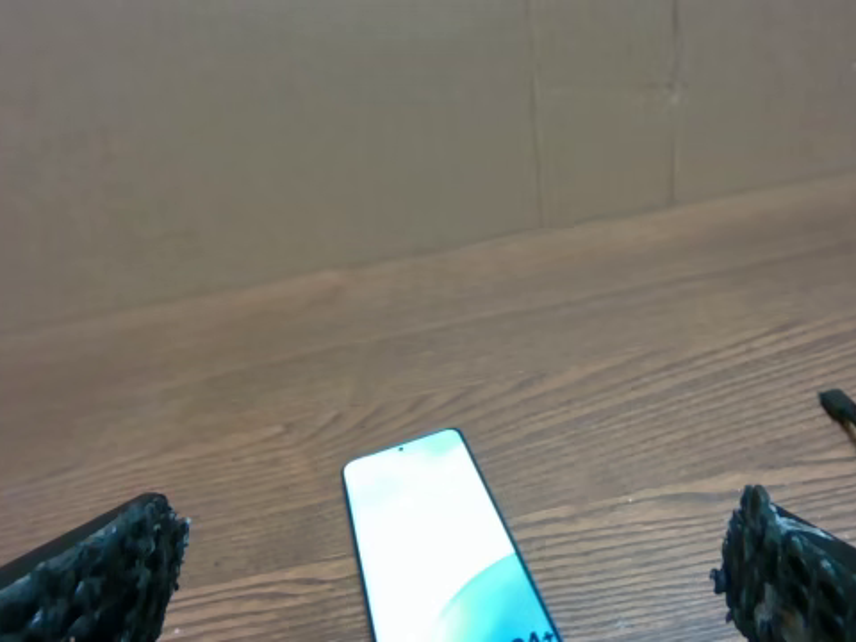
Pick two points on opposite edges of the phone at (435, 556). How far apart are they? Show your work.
True size ≈ 7.5 cm
Endpoints: (360, 582), (509, 532)
Size in the image = √((509 - 360)² + (582 - 532)²) = 157 px
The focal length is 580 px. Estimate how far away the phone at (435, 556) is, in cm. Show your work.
Distance from the camera = focal length × true size / size in the image = 580 × 7.5 / 157 = 27.7 cm
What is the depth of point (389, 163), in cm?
58.4
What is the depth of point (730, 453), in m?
0.32
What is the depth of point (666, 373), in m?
0.39
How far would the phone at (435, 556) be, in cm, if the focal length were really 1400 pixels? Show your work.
Distance from the camera = focal length × true size / size in the image = 1400 × 7.5 / 157 = 66.9 cm
